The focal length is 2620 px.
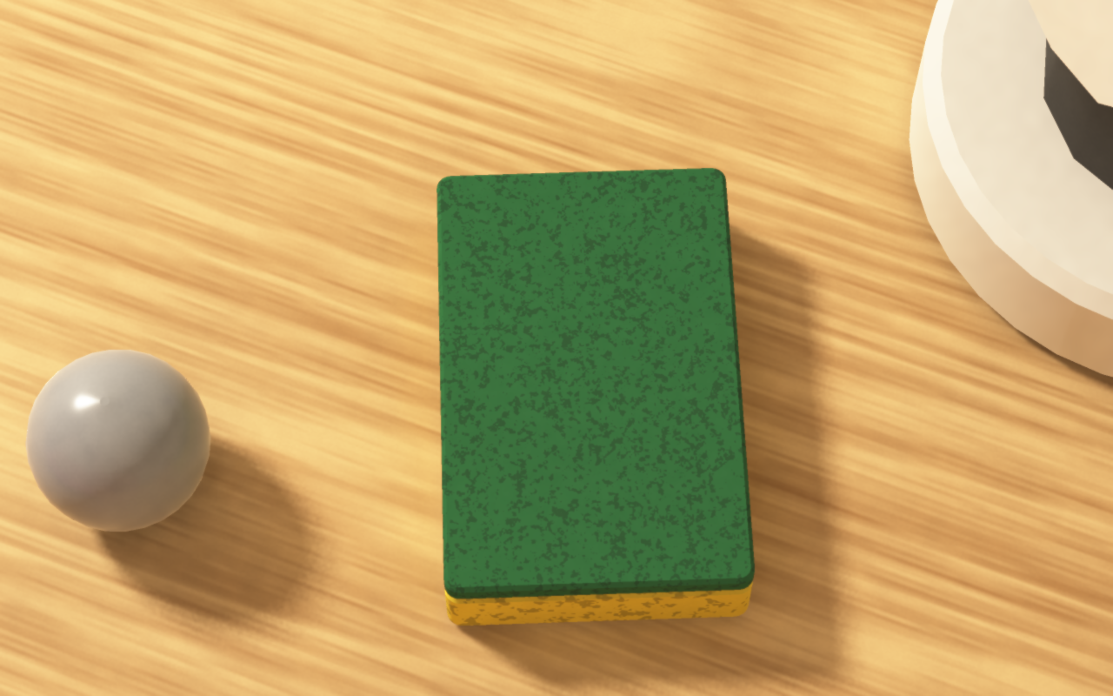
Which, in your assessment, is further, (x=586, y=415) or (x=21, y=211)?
(x=21, y=211)

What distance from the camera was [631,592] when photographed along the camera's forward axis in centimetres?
60.1

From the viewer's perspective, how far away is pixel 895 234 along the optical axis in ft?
2.181

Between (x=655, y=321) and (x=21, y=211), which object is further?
(x=21, y=211)

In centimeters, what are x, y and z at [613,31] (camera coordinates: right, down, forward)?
(1.5, -8.3, 69.2)

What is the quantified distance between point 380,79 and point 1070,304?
0.189 meters

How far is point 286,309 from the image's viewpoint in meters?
0.655

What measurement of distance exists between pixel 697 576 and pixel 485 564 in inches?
1.91

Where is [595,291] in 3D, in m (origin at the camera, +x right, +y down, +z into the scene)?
(0.009, -0.013, 0.630)

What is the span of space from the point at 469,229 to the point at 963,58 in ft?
0.424

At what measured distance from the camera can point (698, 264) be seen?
633 millimetres

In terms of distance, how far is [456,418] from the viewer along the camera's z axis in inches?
24.21

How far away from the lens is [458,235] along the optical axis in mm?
637

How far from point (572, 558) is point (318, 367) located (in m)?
0.090

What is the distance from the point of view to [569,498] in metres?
0.606

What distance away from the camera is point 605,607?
23.96 inches

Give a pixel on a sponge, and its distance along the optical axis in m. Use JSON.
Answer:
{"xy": [590, 398], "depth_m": 0.617}
